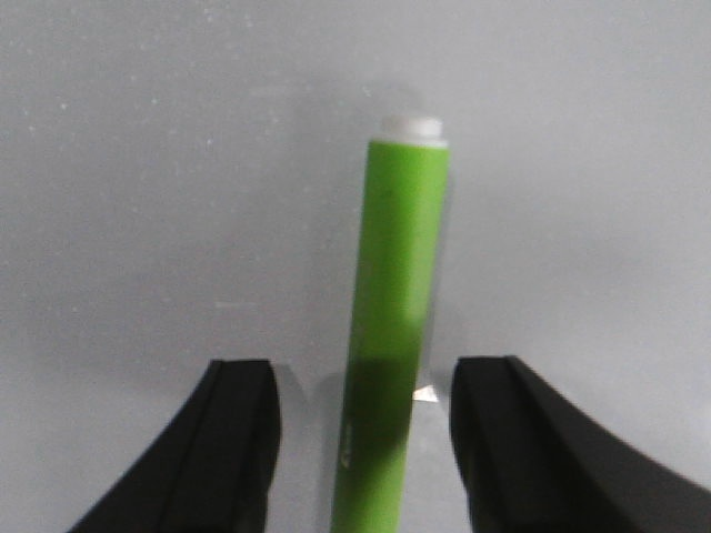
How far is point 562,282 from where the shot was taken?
119 millimetres

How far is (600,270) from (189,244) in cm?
8.8

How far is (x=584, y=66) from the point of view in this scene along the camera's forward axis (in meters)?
0.109

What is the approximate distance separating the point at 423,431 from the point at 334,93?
77 millimetres

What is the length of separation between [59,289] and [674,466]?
145 millimetres

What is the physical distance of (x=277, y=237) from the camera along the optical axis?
11.5cm

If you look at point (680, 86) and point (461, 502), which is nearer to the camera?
point (680, 86)

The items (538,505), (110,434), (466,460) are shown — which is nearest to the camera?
(538,505)

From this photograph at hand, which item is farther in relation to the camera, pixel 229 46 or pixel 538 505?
pixel 229 46

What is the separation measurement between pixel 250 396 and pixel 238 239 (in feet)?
0.110

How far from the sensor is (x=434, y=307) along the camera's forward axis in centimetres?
11.9

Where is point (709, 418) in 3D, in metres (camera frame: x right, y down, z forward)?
(0.082, 0.038, 0.127)

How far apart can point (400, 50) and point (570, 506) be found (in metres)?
0.083

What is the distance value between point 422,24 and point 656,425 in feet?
0.338

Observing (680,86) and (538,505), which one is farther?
(680,86)

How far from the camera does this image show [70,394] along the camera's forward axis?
4.80 inches

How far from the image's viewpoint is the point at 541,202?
0.115 m

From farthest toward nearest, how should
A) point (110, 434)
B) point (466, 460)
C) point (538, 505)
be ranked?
point (110, 434)
point (466, 460)
point (538, 505)

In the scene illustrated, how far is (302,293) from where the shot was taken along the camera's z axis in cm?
11.8

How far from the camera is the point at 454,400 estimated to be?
0.112 meters

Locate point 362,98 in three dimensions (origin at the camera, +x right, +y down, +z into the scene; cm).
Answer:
(0.2, -3.1, 10.9)

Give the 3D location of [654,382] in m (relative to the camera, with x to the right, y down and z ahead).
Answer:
(0.068, 0.029, 0.125)

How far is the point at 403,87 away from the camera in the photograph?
0.109 m
